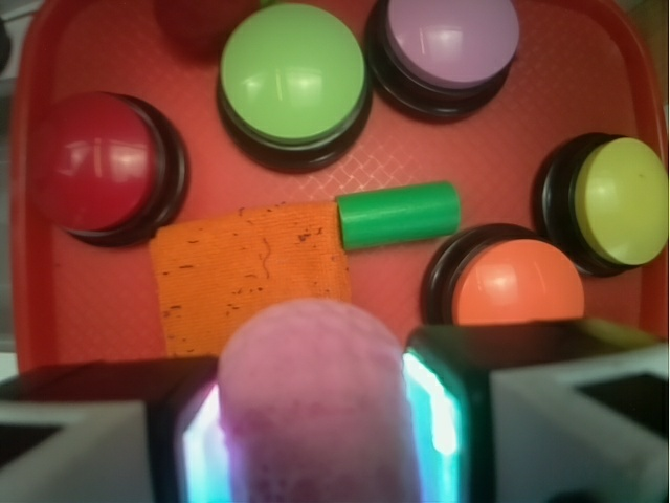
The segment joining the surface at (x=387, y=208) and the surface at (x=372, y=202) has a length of 0.8 cm.
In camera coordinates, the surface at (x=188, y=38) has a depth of 17.9 cm.
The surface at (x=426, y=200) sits 17.6 cm from the camera.
